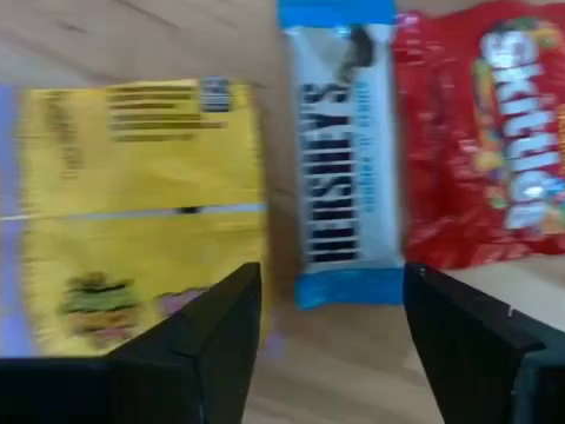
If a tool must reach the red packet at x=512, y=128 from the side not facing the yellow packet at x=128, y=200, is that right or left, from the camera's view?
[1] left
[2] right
2
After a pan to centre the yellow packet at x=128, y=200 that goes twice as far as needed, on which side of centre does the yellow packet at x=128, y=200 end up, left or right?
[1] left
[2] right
2
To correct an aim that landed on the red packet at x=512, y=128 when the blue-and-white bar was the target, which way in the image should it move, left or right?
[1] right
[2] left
2
